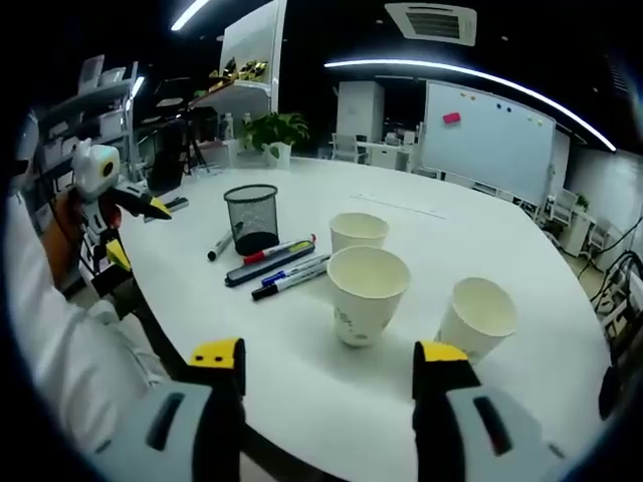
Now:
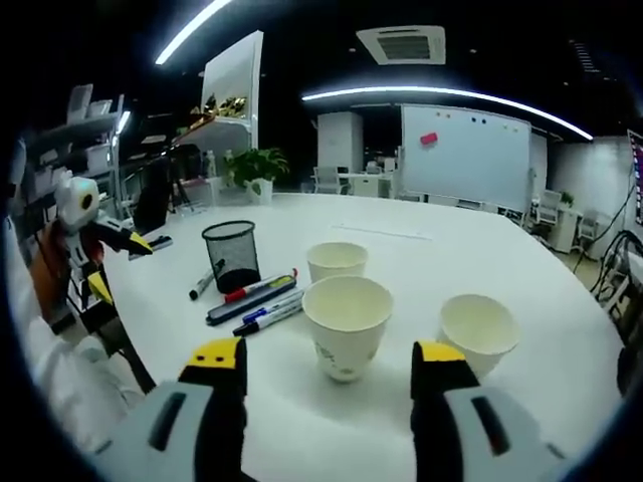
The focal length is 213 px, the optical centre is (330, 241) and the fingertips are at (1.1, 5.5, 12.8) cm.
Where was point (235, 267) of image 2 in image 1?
[255, 230]
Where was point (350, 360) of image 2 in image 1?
[365, 326]
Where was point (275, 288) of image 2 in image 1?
[294, 252]
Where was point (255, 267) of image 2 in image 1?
[275, 231]
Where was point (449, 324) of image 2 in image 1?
[459, 303]
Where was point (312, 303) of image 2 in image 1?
[337, 270]
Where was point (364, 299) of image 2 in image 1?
[383, 270]
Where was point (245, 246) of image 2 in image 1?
[267, 210]
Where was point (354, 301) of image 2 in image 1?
[374, 271]
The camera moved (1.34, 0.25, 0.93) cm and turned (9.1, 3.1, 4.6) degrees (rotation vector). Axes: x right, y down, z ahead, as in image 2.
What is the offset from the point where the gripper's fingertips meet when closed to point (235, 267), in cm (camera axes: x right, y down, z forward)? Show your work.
In image 1: (255, 230)
Lens distortion: small
With the camera's turn undone = (255, 230) rotated by (-9.1, -3.1, -4.6) degrees = (242, 271)
Disparity in x = 242 − 235 = 7 px, too small to triangulate
Estimated depth ≈ 29.5 cm
Right of the camera ≈ -14.3 cm
Down from the camera ≈ 3.9 cm
From the fingertips = (right, down, depth) − fingertips = (-14.3, 3.9, 29.5) − (1.1, 5.5, 12.8) = (-15.4, -1.6, 16.7) cm
If I closed now, would that point be between the fingertips? no
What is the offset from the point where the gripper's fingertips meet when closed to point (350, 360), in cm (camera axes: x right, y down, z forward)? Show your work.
In image 1: (365, 326)
Lens distortion: too large to triangulate
Estimated depth ≈ 14.7 cm
Right of the camera ≈ 1.5 cm
Down from the camera ≈ 9.4 cm
From the fingertips = (right, down, depth) − fingertips = (1.5, 9.4, 14.7) − (1.1, 5.5, 12.8) = (0.4, 3.9, 1.9) cm
If I closed now, would that point be between the fingertips? no
